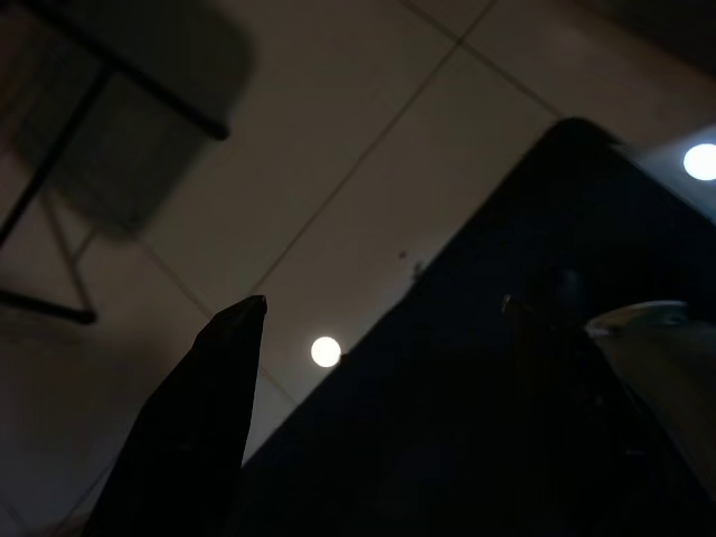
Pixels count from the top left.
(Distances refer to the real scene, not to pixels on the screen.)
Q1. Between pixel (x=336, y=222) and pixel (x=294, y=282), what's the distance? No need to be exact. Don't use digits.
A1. twelve centimetres

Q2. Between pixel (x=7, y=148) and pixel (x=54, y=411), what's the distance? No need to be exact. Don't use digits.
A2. fifty-two centimetres

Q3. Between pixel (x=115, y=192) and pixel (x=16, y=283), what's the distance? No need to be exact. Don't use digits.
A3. twenty-seven centimetres

